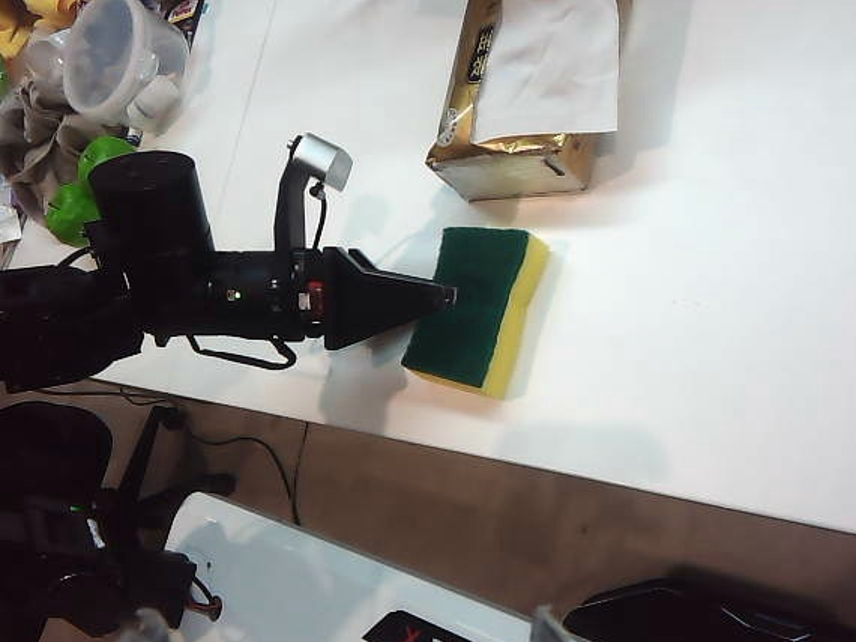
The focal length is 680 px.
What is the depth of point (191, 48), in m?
0.90
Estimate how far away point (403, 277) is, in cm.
41.8
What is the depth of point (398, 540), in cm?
148.9
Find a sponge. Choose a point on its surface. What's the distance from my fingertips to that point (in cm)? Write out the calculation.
Where the fingertips would meet: at (353, 623), depth: about 9.6 cm
Sponge: at (482, 307), depth: about 42.8 cm
Ahead = object depth - fingertip depth = 42.8 - 9.6 = 33.2 cm
Right of the fingertips: about 5.0 cm
Down from the fingertips: about -6.8 cm
Straight-line distance = sqrt(ahead^2 + right^2 + down^2) = sqrt(33.2^2 + 5.0^2 + (-6.8)^2) = 34.3 cm
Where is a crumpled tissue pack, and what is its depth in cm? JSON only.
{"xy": [521, 104], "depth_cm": 41.0}
